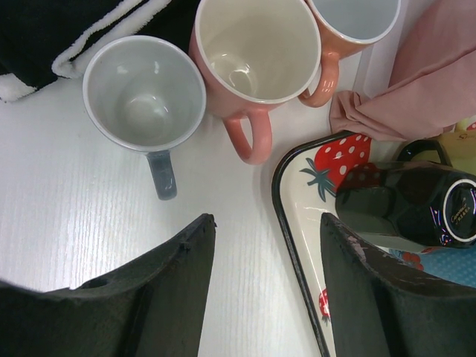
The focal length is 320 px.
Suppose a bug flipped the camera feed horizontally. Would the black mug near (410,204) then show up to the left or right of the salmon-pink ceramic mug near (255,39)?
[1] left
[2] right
[1] left
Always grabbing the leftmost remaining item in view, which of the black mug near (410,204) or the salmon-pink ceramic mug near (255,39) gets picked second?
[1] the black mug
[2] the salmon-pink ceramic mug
[1] the black mug
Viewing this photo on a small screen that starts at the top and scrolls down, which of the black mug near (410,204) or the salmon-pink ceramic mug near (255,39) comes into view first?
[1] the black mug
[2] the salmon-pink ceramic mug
[2] the salmon-pink ceramic mug
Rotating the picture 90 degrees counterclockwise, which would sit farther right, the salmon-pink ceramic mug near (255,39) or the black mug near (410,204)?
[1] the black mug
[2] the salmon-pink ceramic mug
[1] the black mug
